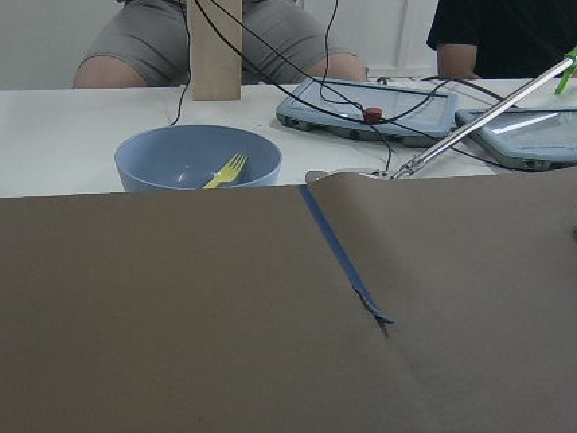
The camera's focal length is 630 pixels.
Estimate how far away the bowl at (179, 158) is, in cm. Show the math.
True size ≈ 19.5 cm
Edge pixels: (116, 160), (280, 153)
Apparent size = √((280 − 116)² + (160 − 153)²) = 164 px
Distance from the camera = focal length × true size / apparent size = 630 × 19.5 / 164 = 74.9 cm
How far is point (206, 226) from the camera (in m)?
0.58
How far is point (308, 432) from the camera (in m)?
0.38
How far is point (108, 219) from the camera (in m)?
0.58
